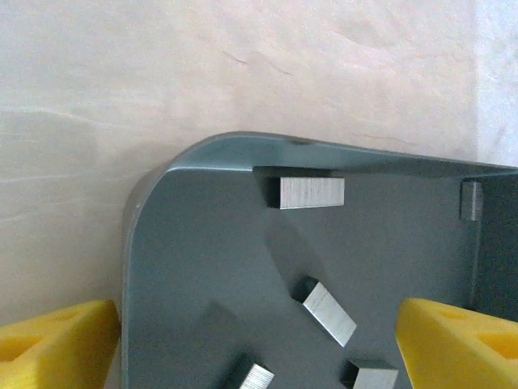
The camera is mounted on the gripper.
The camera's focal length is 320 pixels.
lateral gap from the jaws to the dark grey tray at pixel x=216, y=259 (mm; use signs: + is right) ... -15
depth to the dark grey tray (mm) ... 117
